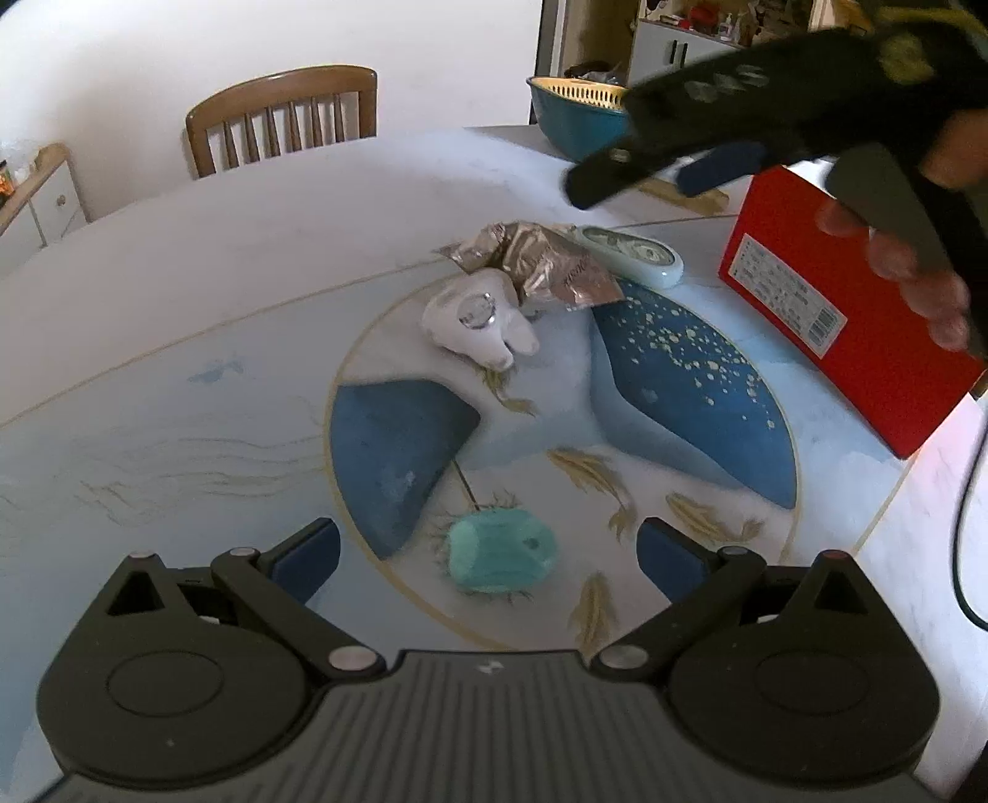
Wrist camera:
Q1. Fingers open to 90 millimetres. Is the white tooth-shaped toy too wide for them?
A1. nope

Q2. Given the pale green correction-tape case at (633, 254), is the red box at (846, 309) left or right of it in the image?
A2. right

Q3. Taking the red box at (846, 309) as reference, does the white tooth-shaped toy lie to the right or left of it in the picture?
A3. left

